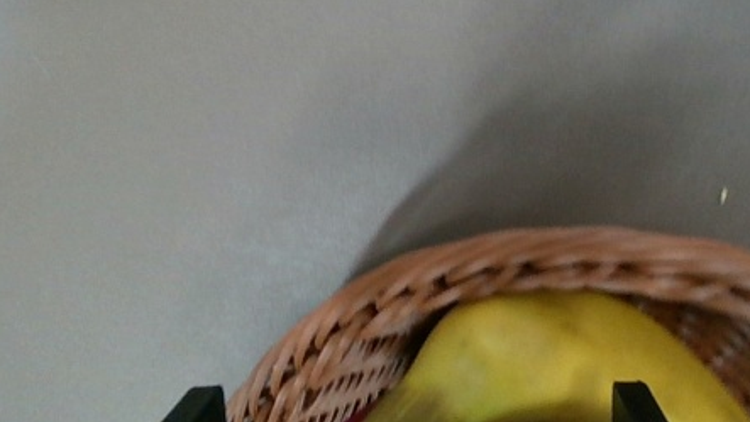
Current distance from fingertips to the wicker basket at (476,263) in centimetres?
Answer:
3.6 centimetres away.
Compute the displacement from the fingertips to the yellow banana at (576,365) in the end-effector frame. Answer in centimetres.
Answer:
That's 4.2 centimetres to the right, 0.1 centimetres up and 1.3 centimetres forward.
